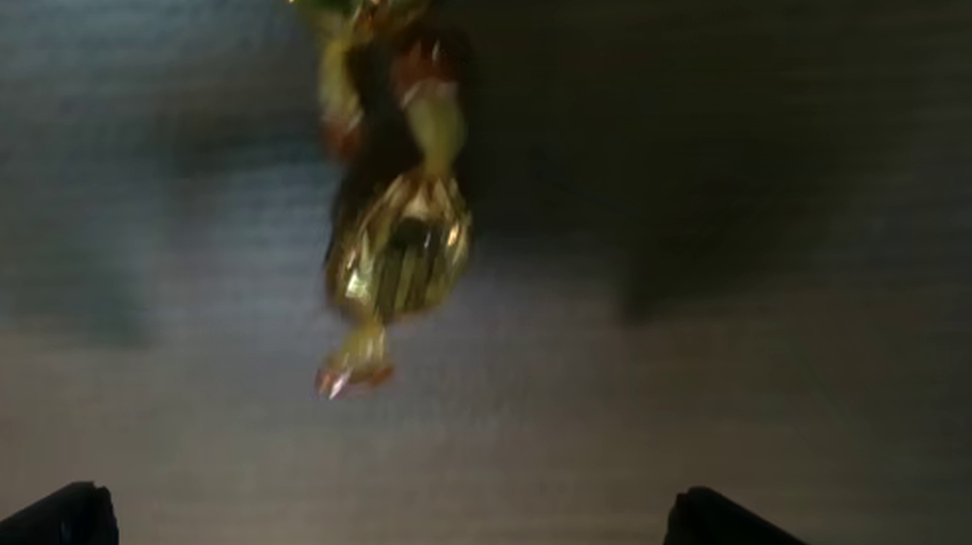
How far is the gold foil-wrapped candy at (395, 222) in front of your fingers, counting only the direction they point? Roughly 1.7 cm
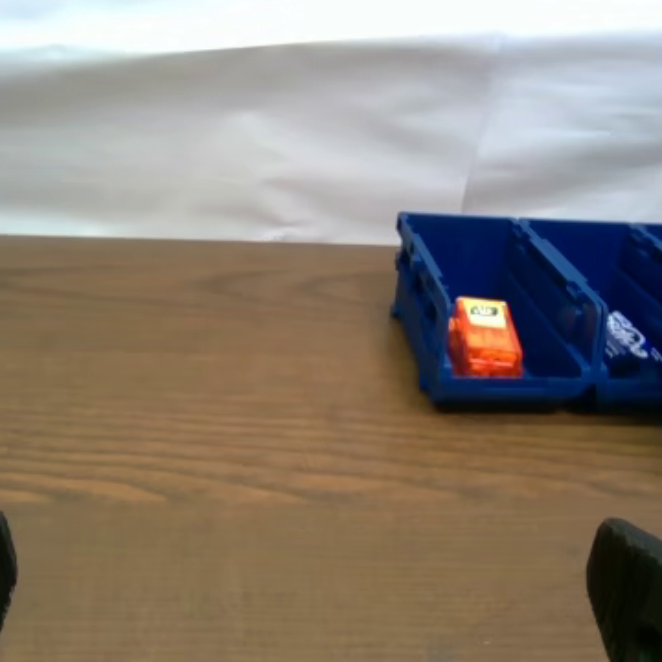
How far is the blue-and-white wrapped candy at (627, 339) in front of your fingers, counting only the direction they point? Roughly 31.9 cm
